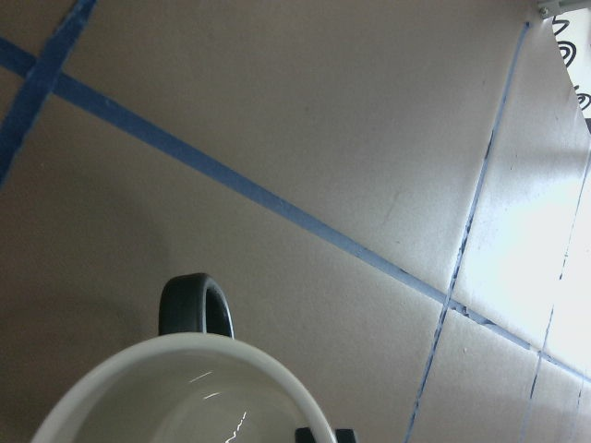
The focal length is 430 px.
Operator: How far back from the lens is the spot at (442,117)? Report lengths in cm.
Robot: 39.0
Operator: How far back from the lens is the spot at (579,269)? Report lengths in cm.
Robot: 78.0
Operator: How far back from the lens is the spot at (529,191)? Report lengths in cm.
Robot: 56.1
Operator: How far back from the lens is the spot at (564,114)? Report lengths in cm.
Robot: 62.5
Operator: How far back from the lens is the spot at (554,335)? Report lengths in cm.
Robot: 71.3
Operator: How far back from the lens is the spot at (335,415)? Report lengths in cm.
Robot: 33.3
